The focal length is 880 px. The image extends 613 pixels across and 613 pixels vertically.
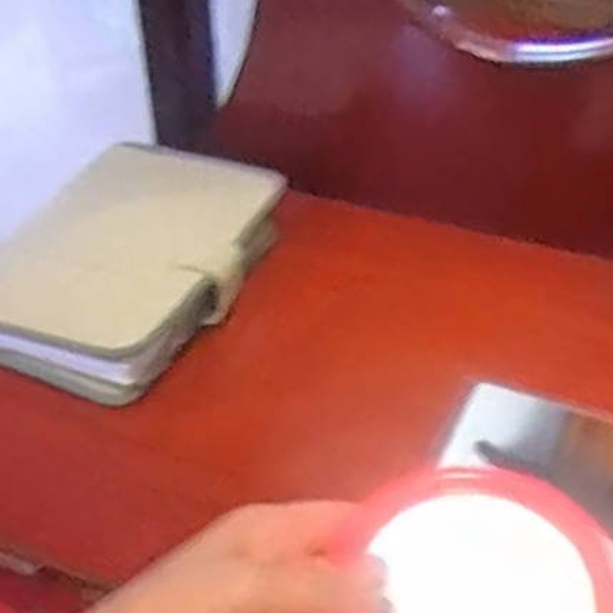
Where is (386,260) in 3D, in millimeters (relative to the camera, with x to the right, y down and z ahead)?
(54, -30, 611)

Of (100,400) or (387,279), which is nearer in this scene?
(100,400)

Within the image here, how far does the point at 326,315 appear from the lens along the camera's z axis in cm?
59.9

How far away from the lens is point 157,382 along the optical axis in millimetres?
572

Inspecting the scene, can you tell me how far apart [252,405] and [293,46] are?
0.283 meters

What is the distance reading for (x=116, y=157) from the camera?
0.662 meters

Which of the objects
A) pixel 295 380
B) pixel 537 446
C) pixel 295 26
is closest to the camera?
pixel 537 446

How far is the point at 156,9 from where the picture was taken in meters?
0.720

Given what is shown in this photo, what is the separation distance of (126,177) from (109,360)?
169 mm

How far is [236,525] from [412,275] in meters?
0.330

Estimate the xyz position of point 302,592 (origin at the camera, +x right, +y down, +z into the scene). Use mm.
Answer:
(-2, 101, 301)

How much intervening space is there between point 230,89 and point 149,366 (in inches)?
10.22

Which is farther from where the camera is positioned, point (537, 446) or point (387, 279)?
point (387, 279)

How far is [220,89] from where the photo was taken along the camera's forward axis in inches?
27.90

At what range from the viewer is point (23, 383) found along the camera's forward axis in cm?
54.9

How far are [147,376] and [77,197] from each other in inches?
6.19

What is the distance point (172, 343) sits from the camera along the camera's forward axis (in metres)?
0.562

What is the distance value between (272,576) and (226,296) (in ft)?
1.039

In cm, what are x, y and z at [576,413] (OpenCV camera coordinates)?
(16.6, 6.6, 54.2)

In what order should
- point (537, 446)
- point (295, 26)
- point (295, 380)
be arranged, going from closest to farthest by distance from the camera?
point (537, 446) < point (295, 380) < point (295, 26)

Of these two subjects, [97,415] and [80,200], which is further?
[80,200]

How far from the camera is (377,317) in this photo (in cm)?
60.5

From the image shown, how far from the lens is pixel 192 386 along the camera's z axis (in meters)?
0.577
